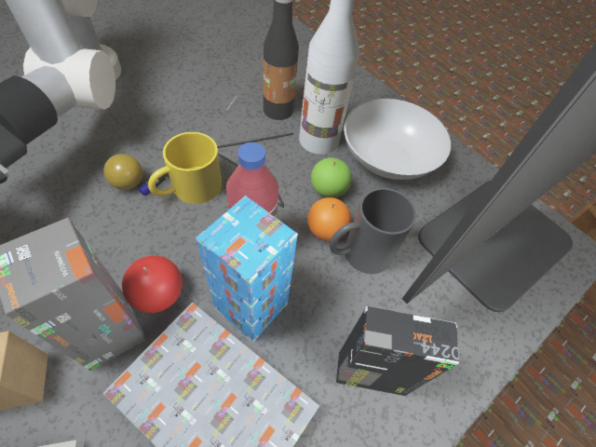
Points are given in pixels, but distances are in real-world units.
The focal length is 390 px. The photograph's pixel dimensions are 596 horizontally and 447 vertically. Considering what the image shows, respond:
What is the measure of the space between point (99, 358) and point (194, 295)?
13.6 centimetres

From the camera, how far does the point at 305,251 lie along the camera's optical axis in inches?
23.46

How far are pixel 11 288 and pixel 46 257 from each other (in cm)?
3.5

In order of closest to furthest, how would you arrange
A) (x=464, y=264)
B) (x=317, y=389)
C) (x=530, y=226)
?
1. (x=317, y=389)
2. (x=464, y=264)
3. (x=530, y=226)

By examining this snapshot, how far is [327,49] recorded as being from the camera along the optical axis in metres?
0.551

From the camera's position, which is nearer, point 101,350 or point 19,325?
point 101,350

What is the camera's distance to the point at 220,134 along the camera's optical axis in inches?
28.37

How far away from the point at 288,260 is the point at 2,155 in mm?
380

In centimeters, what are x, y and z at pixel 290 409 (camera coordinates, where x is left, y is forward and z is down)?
(0.9, 44.2, 21.1)

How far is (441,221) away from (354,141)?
0.211 meters

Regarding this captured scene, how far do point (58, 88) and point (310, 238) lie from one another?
0.414 m

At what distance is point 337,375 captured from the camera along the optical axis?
49.0 centimetres

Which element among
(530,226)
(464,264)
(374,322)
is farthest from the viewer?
(530,226)

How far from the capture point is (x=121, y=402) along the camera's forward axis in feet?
1.419

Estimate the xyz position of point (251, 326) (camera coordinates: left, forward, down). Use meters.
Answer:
(0.055, 0.462, 0.122)

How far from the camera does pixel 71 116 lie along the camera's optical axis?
2.349ft

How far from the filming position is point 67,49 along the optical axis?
0.538 m

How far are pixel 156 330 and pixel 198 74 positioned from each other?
0.544 m

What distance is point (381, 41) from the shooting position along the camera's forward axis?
2489 mm

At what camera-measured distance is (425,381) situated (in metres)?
0.422

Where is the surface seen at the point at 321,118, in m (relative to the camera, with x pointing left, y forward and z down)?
(-0.039, 0.644, -0.173)

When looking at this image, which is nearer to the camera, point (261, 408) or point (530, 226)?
point (261, 408)

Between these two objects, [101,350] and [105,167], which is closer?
[101,350]
